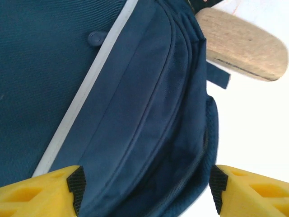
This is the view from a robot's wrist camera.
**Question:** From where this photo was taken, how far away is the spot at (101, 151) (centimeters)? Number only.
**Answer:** 15

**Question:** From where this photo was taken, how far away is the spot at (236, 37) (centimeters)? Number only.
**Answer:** 23

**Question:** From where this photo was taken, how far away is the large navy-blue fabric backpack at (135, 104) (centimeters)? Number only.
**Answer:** 16

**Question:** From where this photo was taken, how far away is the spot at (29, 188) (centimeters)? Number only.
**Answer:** 7

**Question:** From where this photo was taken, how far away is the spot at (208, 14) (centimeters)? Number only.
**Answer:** 22

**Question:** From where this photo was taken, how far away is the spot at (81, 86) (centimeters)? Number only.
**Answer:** 15

